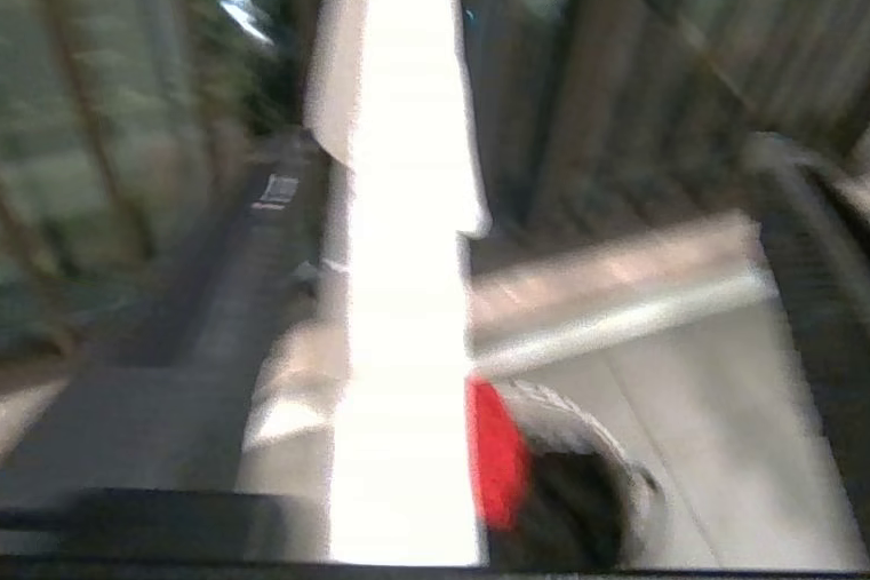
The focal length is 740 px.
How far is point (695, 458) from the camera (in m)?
1.41
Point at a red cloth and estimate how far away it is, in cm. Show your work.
Location: (495, 442)
Edges: (497, 391), (501, 529)
Apparent size = sqrt((501 - 497)^2 + (529 - 391)^2) = 138 px
True size: about 18.5 cm
Depth = focal length * true size / apparent size = 740 * 18.5 / 138 = 99.2 cm
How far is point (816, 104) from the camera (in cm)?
139.1
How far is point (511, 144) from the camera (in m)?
1.19
